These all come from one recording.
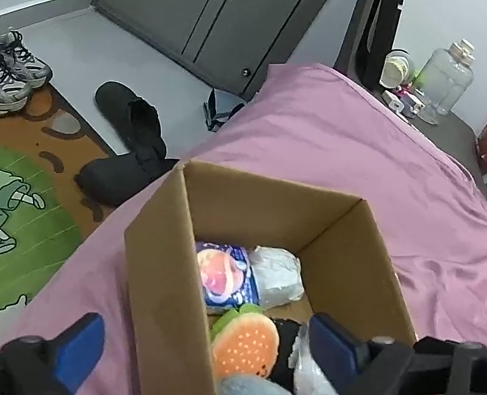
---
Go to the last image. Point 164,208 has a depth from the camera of 229mm.
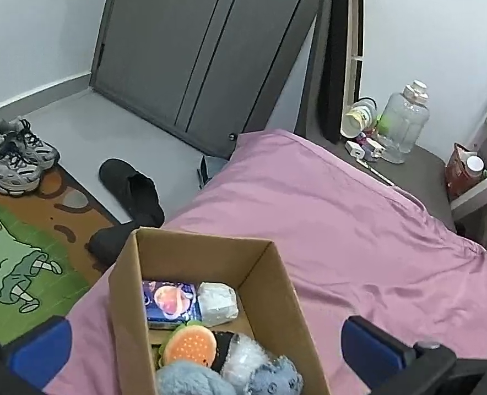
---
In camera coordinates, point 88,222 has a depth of 1089mm.
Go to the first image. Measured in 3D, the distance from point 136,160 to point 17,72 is 395mm.
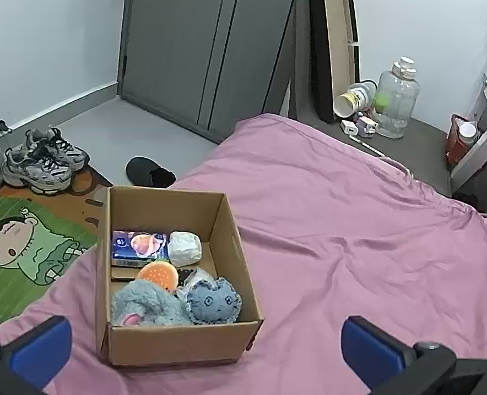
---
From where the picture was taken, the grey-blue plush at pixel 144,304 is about 414mm away.
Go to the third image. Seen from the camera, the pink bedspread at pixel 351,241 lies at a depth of 653mm.
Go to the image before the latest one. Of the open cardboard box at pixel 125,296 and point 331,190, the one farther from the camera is point 331,190.
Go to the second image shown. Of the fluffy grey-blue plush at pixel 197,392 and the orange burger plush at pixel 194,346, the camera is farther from the orange burger plush.
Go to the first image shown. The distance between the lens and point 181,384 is 184mm.
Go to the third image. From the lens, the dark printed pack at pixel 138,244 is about 520mm away.
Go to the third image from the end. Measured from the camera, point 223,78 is 1394mm away.
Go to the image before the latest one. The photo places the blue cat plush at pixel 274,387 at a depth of 325mm.
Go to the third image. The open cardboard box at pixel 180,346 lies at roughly 392mm from the camera.
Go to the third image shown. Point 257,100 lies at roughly 1554mm from the camera.
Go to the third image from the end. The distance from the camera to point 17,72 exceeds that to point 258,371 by 632mm.
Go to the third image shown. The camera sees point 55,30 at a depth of 1326mm.
